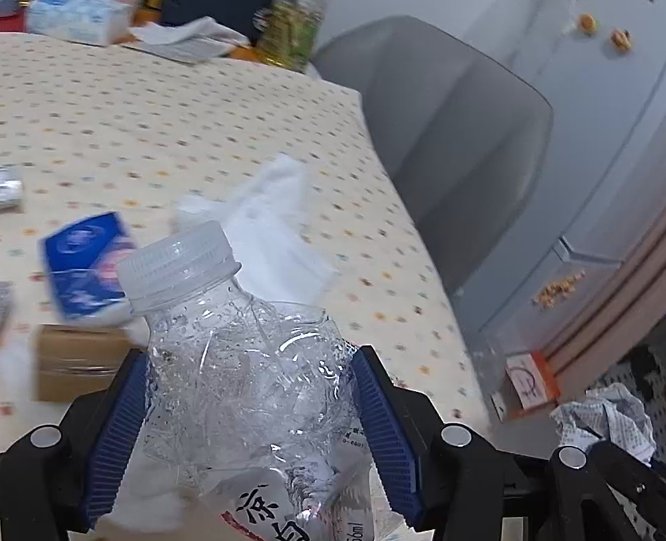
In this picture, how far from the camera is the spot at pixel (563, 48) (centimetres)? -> About 94.7 cm
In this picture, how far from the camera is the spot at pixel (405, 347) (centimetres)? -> About 29.2 cm
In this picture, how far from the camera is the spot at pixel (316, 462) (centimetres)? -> About 10.5 cm
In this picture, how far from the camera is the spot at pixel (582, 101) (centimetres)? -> About 92.7 cm
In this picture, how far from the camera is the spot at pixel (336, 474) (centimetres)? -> About 10.4 cm
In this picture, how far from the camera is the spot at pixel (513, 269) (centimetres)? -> About 117.1 cm
